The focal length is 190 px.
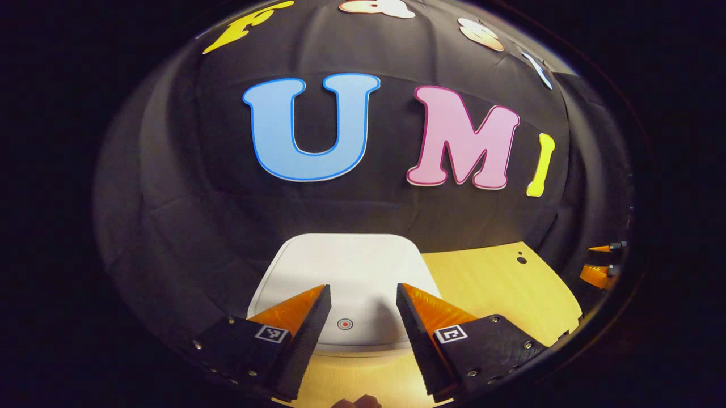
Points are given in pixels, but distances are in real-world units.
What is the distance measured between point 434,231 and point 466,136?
363 millimetres

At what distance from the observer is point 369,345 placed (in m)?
0.12

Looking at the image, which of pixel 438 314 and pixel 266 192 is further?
pixel 266 192

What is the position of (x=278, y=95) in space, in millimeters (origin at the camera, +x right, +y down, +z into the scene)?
(-200, -307, 317)

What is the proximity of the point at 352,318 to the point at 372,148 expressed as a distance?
1.299 feet

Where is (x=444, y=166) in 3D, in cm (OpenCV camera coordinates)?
(22.1, -13.1, 44.1)

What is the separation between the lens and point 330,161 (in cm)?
42.2

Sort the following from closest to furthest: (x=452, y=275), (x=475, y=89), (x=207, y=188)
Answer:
(x=475, y=89)
(x=207, y=188)
(x=452, y=275)

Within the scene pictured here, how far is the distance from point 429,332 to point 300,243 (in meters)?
0.25

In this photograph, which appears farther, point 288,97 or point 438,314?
point 288,97

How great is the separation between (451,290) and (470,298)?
0.08 metres

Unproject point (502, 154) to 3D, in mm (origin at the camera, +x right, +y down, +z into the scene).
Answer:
(425, -186, 408)

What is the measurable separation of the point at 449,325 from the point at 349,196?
0.43 m

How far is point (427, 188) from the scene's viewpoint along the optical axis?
1.577ft

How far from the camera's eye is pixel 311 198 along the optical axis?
482 millimetres

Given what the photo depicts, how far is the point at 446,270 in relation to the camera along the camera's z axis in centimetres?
57.8

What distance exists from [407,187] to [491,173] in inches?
10.98

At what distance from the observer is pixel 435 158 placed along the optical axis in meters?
0.43

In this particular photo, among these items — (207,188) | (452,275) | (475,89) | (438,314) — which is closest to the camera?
(438,314)

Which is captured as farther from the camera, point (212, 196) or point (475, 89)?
point (212, 196)

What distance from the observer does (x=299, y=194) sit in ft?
1.54

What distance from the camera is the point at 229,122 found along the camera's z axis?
1.095ft

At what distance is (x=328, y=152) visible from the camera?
411 mm
